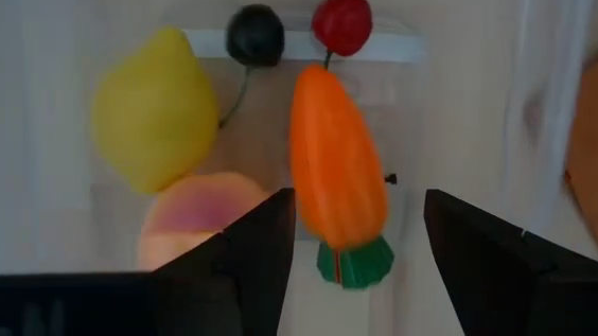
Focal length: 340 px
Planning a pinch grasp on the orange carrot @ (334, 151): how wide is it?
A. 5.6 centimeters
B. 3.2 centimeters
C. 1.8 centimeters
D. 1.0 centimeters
B. 3.2 centimeters
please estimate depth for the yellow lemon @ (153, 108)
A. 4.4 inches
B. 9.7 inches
A. 4.4 inches
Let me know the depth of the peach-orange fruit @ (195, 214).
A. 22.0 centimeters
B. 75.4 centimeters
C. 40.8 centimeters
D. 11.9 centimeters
D. 11.9 centimeters
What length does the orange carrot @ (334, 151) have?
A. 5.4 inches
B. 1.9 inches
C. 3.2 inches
C. 3.2 inches
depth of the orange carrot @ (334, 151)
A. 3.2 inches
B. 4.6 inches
B. 4.6 inches
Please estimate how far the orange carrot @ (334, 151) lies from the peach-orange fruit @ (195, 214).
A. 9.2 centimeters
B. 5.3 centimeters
B. 5.3 centimeters
